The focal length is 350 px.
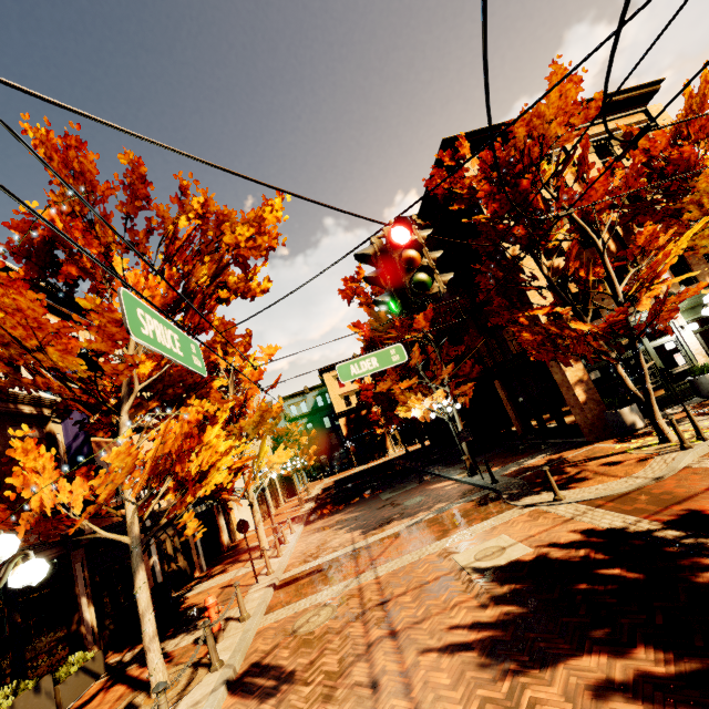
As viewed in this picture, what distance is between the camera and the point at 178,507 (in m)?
7.98

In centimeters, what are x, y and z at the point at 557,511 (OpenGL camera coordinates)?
(487, -376, -850)

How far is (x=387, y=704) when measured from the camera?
4.52m

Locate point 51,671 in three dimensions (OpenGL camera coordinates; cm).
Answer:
(-663, -695, -776)

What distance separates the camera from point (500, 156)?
36.2 ft

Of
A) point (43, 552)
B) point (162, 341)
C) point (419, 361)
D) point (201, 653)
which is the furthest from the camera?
point (419, 361)

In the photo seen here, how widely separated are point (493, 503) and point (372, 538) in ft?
13.7

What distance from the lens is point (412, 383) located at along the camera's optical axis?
17.2m

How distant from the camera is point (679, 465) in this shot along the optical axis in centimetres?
826

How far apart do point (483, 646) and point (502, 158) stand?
40.1ft

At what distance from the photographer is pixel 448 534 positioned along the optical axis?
9.73 meters

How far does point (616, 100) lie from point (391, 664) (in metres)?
23.7

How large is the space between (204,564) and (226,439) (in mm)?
7404

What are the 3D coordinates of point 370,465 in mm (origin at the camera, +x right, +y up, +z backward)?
(1974, -13681, -43562)

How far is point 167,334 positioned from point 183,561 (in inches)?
648

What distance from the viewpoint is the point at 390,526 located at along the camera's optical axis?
12.8 m

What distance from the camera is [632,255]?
10766 millimetres

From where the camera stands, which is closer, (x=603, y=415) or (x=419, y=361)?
(x=603, y=415)

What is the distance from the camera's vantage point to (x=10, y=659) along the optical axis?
7.43 m

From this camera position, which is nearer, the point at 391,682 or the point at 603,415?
the point at 391,682

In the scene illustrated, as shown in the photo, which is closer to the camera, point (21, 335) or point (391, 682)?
point (391, 682)

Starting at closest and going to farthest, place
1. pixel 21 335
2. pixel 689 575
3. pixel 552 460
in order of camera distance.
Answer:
1. pixel 689 575
2. pixel 21 335
3. pixel 552 460

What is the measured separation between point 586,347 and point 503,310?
2737 millimetres
